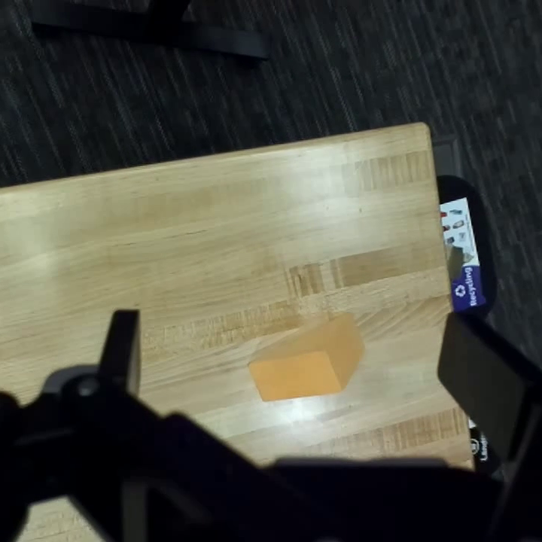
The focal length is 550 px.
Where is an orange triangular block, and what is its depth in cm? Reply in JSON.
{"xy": [302, 367], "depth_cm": 45.6}
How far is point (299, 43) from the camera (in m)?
1.456
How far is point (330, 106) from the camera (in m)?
1.491
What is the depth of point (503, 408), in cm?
12.9
